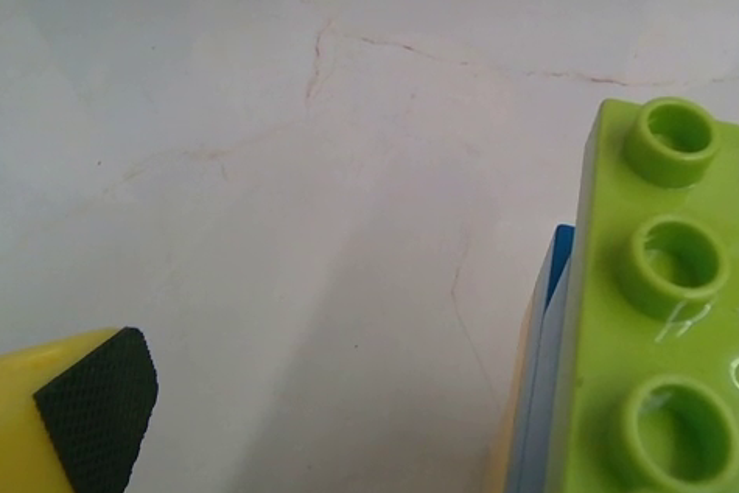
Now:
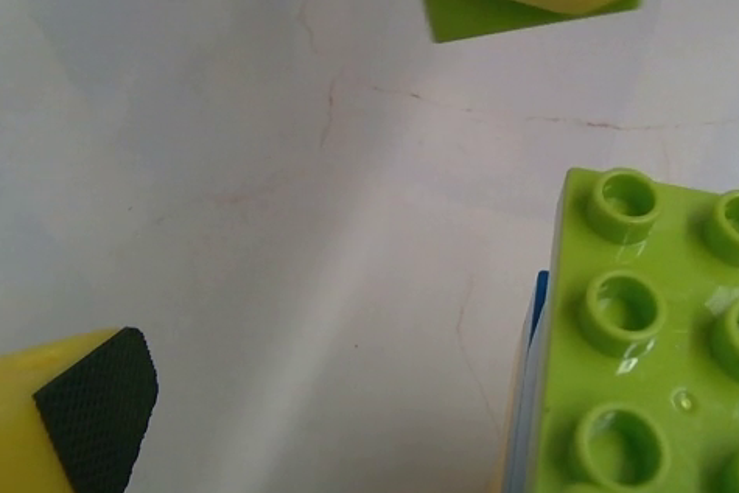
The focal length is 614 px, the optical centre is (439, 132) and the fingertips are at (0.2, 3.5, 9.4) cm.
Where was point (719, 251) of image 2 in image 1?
out of view
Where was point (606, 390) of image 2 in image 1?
[657, 359]
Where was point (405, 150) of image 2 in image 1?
[397, 104]
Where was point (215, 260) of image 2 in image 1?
[192, 218]
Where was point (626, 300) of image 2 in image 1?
[675, 254]
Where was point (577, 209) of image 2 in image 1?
[615, 146]
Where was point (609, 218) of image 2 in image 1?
[656, 155]
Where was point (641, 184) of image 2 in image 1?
[694, 116]
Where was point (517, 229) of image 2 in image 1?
[518, 188]
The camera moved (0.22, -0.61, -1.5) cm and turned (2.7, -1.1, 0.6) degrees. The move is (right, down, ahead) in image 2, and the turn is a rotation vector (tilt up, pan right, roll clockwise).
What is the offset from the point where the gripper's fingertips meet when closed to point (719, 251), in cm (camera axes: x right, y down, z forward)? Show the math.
In image 1: out of view, so can't triangulate
Depth ≈ 8.1 cm
Right of the camera = (x - centre x) · depth / focal length = (719 - 439) · 8.1 / 614 = 3.7 cm
Down from the camera = (y - centre y) · depth / focal length = (251 - 132) · 8.1 / 614 = 1.6 cm
From the fingertips = (right, down, depth) - fingertips = (3.7, 1.6, 8.1) - (0.2, 3.5, 9.4) = (3.5, -1.9, -1.3) cm
Between the fingers? no
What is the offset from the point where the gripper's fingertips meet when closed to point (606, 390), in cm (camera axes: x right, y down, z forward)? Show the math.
In image 1: (657, 359)
Lens distortion: small
With the camera's turn undone = (657, 359) rotated by (-2.7, 1.1, -0.6) degrees = (677, 392)
Disparity in x = 677 - 606 = 71 px
Pixels from centre = 677 - 439 = 238 px
Depth = (focal length · move right - pixels from centre · move ahead) / disparity = (614 · 0.22 - 238 · (-1.5)) / 71 = (135.08 - (-357)) / 71 = 492.08 / 71 = 6.9 cm
Right of the camera = (x - centre x) · depth / focal length = (606 - 439) · 6.9 / 614 = 1.9 cm
Down from the camera = (y - centre y) · depth / focal length = (390 - 132) · 6.9 / 614 = 2.9 cm
From the fingertips = (right, down, depth) - fingertips = (1.9, 2.9, 6.9) - (0.2, 3.5, 9.4) = (1.7, -0.6, -2.5) cm
Between the fingers? maybe
